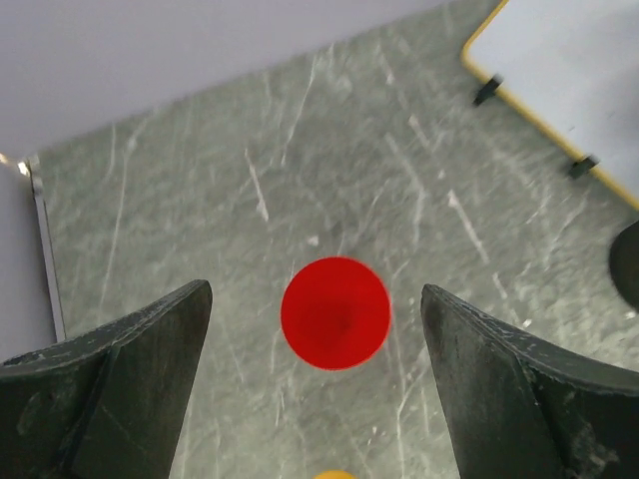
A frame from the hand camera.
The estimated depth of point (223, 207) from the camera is 50.1 cm.
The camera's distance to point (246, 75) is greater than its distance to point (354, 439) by 14.3 cm.
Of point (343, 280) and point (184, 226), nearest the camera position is point (343, 280).
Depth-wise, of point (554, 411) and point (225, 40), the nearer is point (554, 411).
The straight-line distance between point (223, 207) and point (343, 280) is 23.5 cm.
